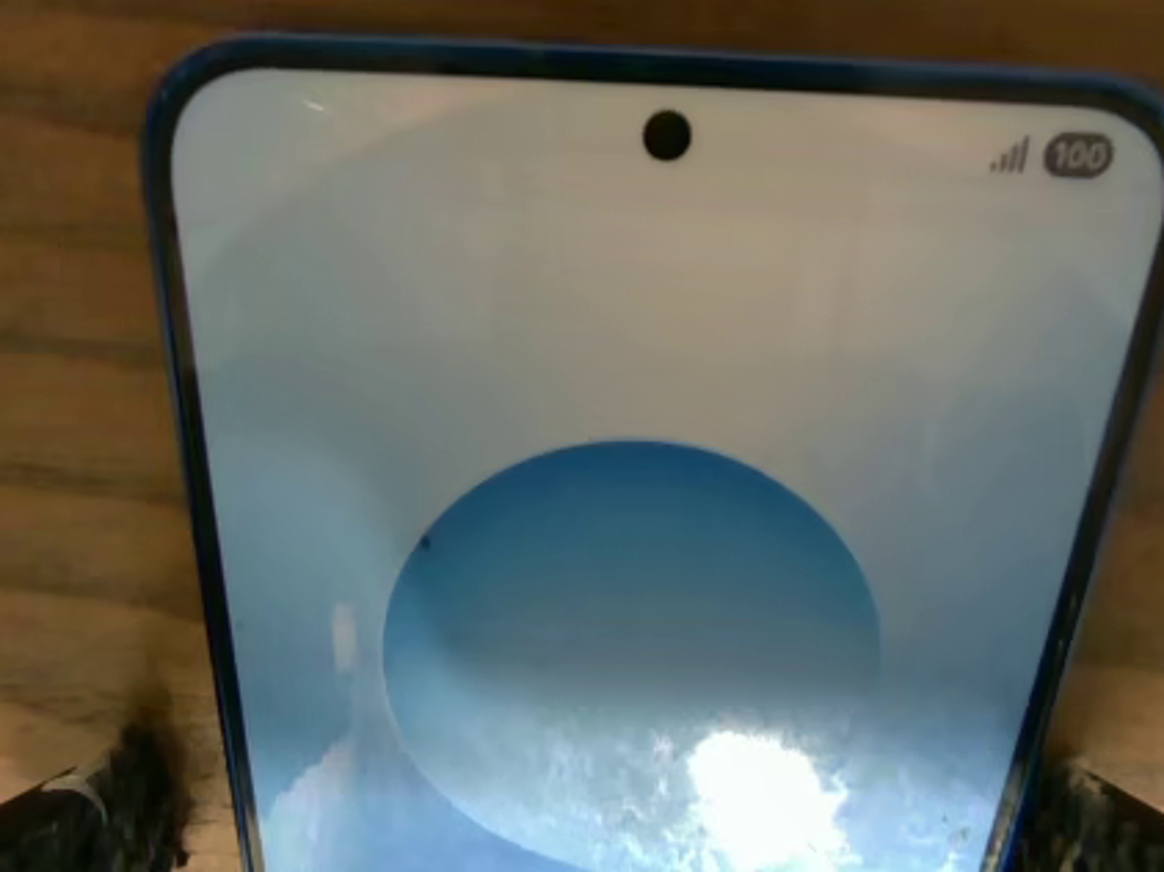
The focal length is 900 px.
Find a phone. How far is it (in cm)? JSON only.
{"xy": [663, 329], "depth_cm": 7.0}
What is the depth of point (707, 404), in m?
0.072
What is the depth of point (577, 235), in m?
0.067
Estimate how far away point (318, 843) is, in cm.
8.9
